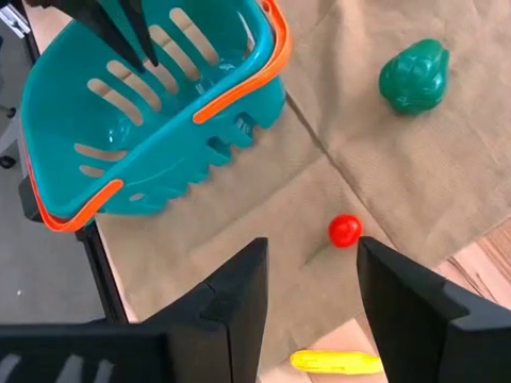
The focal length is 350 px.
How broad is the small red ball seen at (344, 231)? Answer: 25 millimeters
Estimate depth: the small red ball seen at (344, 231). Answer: 253 millimeters
